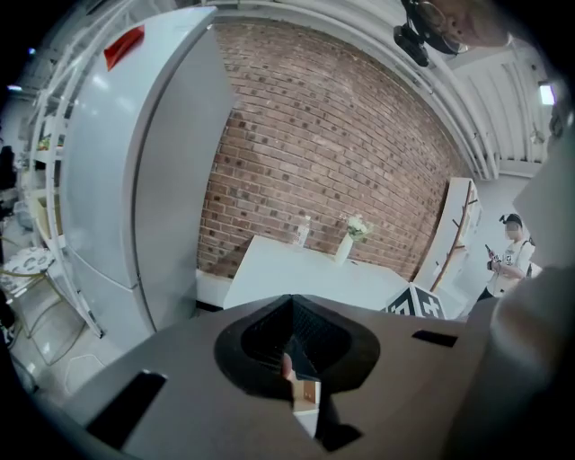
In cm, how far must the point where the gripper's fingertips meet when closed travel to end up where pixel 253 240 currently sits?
69.0

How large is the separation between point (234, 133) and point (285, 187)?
1.474 feet

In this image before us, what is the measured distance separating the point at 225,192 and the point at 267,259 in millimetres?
481

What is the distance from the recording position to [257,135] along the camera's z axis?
2.283 ft

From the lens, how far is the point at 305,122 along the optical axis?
70.8 centimetres

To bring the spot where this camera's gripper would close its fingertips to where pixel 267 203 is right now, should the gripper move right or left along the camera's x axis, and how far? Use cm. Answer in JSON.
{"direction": "left", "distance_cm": 14.5}

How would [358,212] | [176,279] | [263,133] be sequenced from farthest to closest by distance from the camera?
[358,212] → [263,133] → [176,279]

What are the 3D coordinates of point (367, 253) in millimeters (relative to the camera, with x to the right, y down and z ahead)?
(639, 207, 1028)

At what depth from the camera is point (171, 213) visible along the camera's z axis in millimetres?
413

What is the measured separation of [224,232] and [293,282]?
0.570m

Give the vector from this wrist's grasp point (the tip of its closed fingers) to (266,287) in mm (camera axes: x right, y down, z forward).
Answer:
(-85, 143, 316)

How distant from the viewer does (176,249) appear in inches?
19.92

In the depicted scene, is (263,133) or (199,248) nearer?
(263,133)

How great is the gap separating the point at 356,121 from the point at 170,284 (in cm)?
144.0

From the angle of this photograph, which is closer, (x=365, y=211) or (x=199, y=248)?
(x=199, y=248)

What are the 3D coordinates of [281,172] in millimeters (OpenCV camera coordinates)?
(-49, -341, 775)

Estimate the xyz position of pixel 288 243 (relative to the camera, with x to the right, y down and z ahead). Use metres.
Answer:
(-0.006, 0.101, 0.899)

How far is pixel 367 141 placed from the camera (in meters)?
0.786

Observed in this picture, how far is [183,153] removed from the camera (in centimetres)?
37.4

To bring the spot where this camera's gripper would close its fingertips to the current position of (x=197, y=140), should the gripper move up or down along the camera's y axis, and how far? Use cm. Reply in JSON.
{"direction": "up", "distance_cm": 40.7}

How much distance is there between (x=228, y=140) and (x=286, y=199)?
1.651ft

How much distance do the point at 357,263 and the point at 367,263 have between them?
0.163 meters

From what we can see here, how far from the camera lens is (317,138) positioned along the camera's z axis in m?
0.746

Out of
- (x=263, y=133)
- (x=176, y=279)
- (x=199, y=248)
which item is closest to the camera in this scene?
(x=176, y=279)

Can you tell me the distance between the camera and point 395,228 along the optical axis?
1.012 metres

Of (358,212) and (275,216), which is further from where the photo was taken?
(358,212)

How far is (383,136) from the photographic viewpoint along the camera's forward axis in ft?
2.581
